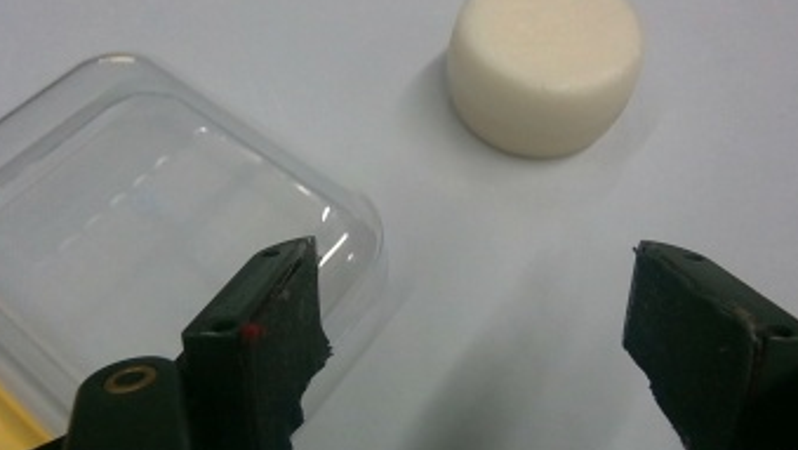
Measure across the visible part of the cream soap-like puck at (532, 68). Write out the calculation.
Real span ≈ 6.4 cm
Edges: (446, 68), (641, 68)
Apparent span = 641 − 446 = 195 px
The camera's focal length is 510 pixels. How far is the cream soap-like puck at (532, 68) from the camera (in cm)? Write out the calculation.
Depth = focal length × real span / apparent span = 510 × 6.4 / 195 = 16.7 cm
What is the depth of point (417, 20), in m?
0.22
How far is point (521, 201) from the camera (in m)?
0.18
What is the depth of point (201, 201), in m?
0.18
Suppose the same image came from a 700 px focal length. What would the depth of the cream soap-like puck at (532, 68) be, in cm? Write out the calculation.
Depth = focal length × real span / apparent span = 700 × 6.4 / 195 = 23.0 cm
